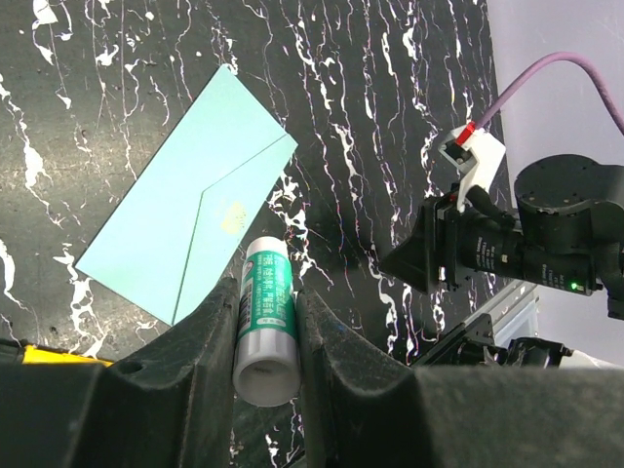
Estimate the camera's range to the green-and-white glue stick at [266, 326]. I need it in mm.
The distance from the camera to the green-and-white glue stick at [266, 326] is 123mm.
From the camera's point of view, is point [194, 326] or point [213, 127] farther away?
Of point [213, 127] and point [194, 326], the more remote from the camera is point [213, 127].
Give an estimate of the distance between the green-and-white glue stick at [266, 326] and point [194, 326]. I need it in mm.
The straight-line distance between the green-and-white glue stick at [266, 326] and point [194, 326] is 30mm.
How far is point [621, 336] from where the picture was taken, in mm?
From where the picture was taken, point [621, 336] is about 777mm away.
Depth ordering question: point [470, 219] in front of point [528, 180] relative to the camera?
no
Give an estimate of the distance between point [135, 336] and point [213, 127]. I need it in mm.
The Euclidean distance from point [135, 336] to point [213, 127] measures 192mm.
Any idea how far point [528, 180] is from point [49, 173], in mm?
The direct distance between point [528, 180] and point [49, 173] works out to 354mm.
